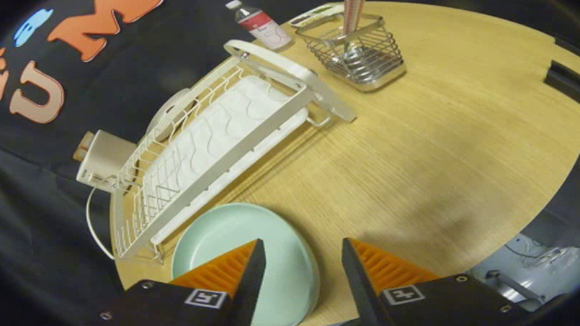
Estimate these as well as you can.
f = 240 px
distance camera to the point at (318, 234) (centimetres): 21
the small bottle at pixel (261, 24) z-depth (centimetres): 43
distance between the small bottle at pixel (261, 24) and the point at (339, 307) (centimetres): 56
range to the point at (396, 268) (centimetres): 10
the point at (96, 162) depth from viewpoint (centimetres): 44
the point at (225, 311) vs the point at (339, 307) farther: point at (339, 307)
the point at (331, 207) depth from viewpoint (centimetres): 21
